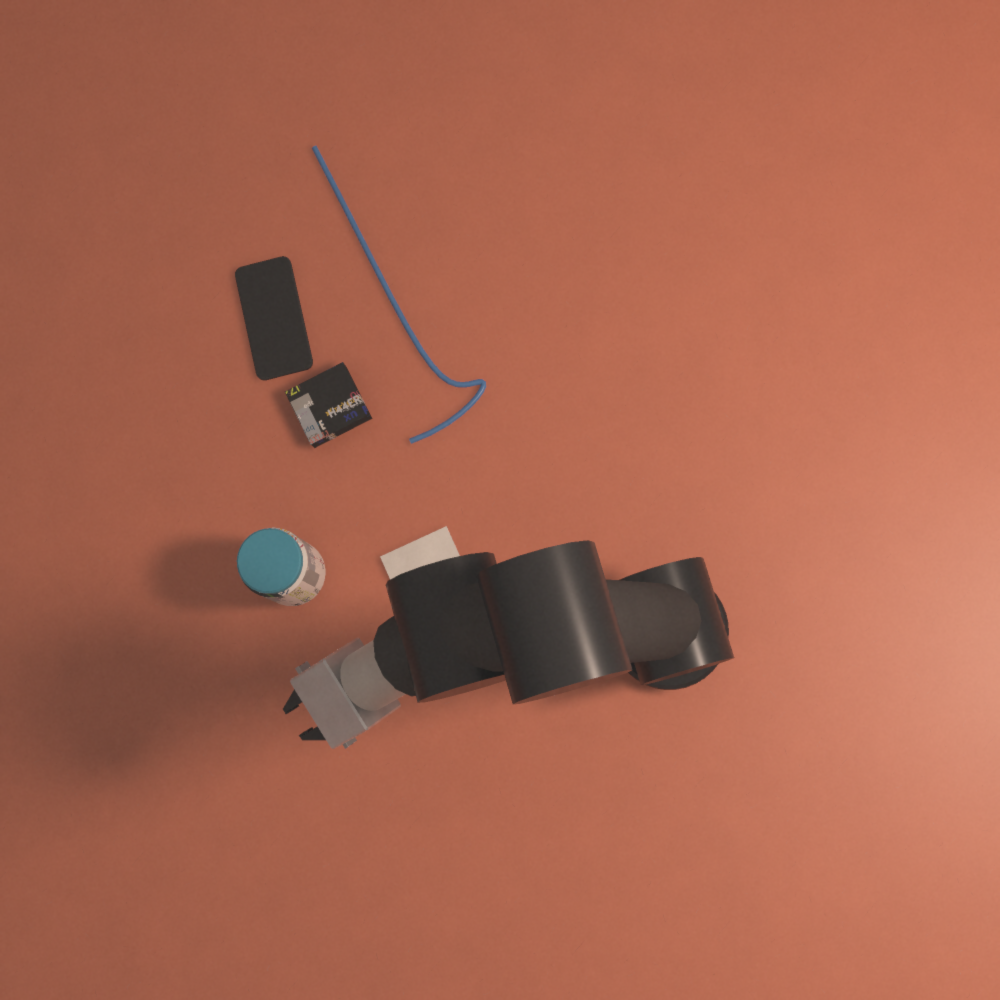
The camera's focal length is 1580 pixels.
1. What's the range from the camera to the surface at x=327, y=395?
The surface at x=327, y=395 appears at a camera distance of 1.84 m.
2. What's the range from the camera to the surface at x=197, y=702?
The surface at x=197, y=702 appears at a camera distance of 1.82 m.
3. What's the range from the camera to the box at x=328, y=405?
The box at x=328, y=405 appears at a camera distance of 1.84 m.
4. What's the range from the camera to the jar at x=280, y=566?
The jar at x=280, y=566 appears at a camera distance of 1.70 m.
